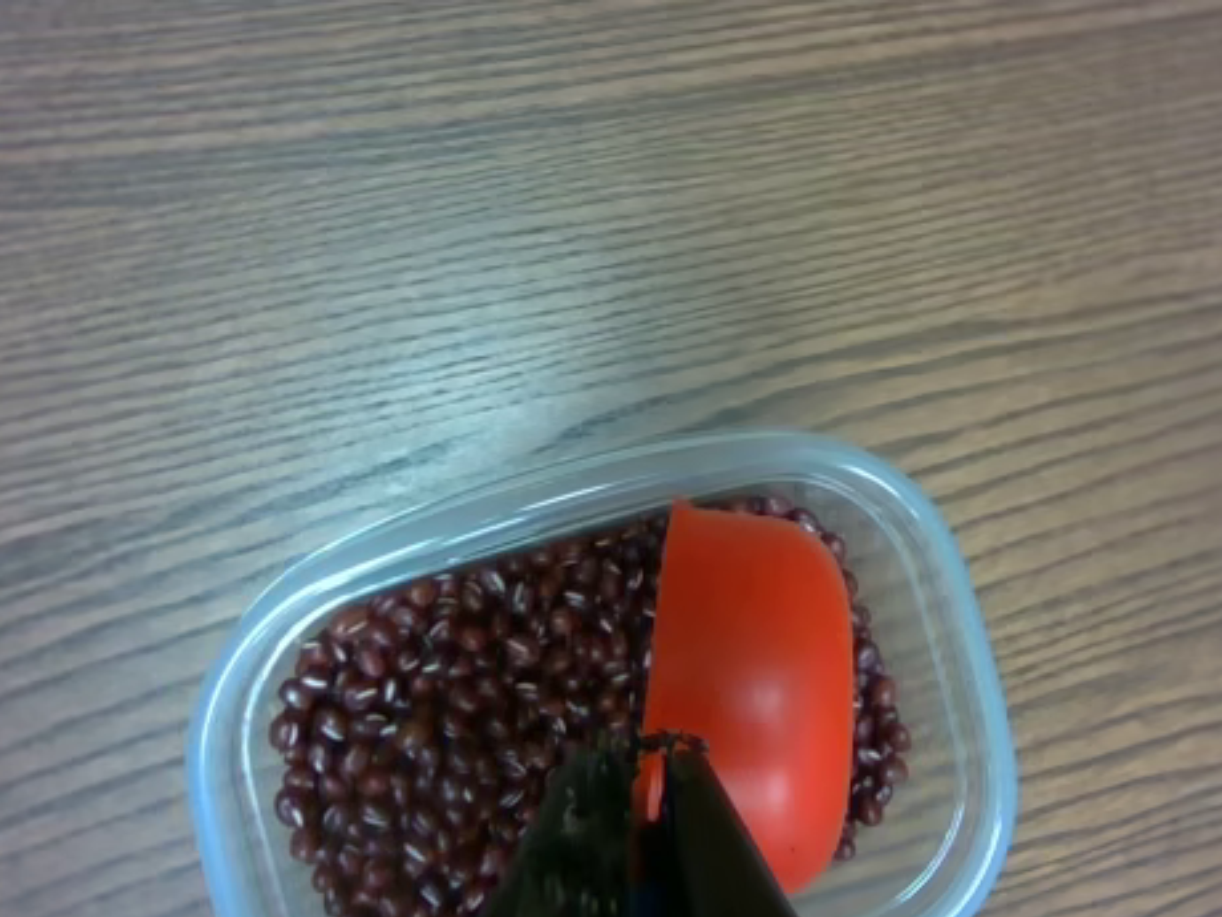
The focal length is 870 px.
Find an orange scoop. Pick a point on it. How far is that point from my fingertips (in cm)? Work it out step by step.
Where the fingertips would meet: pixel (658, 791), depth ≈ 9.5 cm
Orange scoop: pixel (753, 668), depth ≈ 12.0 cm
Forward = object depth - fingertip depth = 12.0 - 9.5 = 2.5 cm
Right of the fingertips ≈ 1.3 cm
Down from the fingertips ≈ -0.8 cm
Total distance = sqrt(forward^2 + right^2 + down^2) = sqrt(2.5^2 + 1.3^2 + (-0.8)^2) = 2.9 cm
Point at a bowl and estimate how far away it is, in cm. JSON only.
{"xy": [694, 466], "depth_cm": 17.3}
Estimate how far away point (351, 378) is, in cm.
23.3
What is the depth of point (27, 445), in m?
0.219
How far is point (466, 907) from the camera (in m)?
0.186
